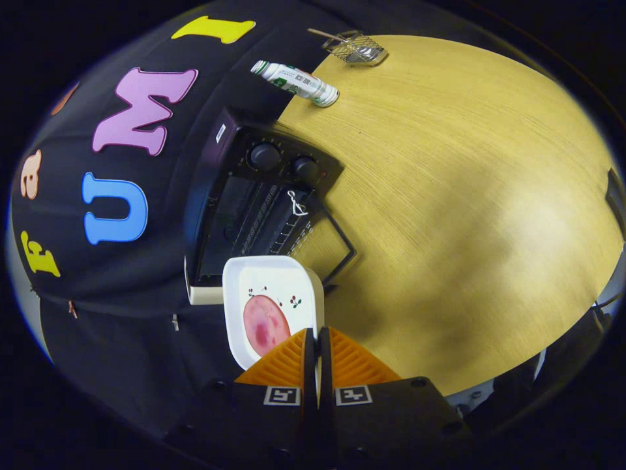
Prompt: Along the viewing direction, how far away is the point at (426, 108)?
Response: approximately 8.9 inches

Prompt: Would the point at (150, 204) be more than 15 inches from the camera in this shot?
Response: yes

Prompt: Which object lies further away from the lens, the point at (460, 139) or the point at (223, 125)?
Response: the point at (223, 125)

